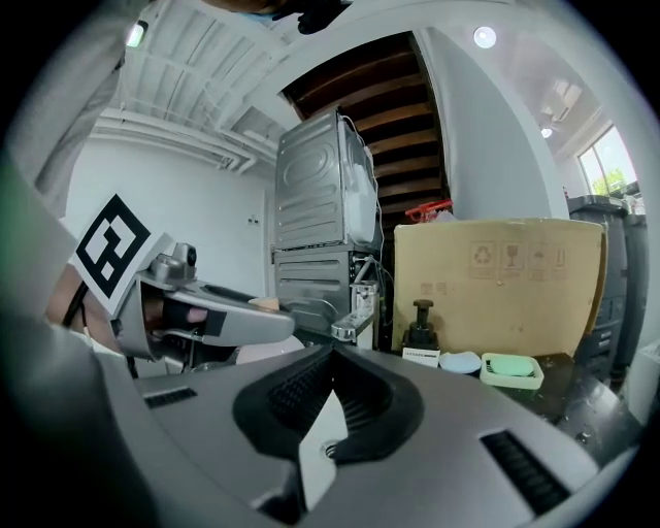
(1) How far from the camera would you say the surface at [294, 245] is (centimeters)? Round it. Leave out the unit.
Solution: 83
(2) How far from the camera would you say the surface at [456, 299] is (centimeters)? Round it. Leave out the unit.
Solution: 26
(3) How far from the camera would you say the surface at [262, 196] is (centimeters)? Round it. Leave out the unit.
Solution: 231
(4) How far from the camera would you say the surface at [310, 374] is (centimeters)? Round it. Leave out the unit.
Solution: 8
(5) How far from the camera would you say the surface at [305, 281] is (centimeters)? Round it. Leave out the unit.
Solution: 80
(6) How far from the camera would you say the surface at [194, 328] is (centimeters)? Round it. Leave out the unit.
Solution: 9
